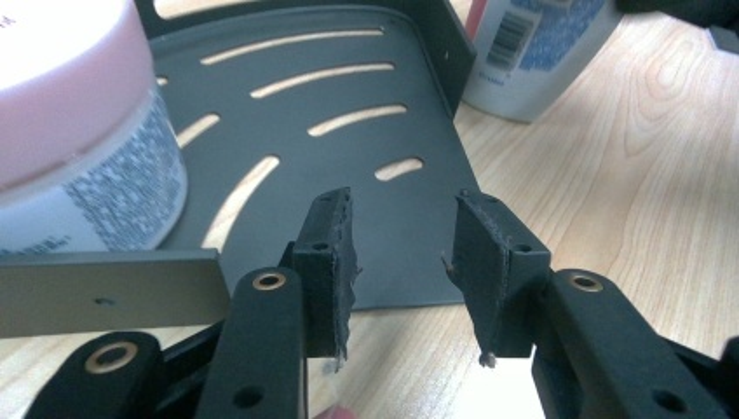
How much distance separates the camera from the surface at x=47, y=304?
Roughly 9.8 cm.
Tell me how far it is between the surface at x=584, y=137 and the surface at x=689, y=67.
Roughly 15.7 cm.
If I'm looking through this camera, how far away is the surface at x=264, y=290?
Roughly 6.4 cm.
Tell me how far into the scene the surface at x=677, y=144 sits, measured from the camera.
Roughly 21.9 cm.
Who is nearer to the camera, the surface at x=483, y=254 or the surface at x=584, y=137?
The surface at x=483, y=254.
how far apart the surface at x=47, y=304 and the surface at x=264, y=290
Roughly 7.5 cm.
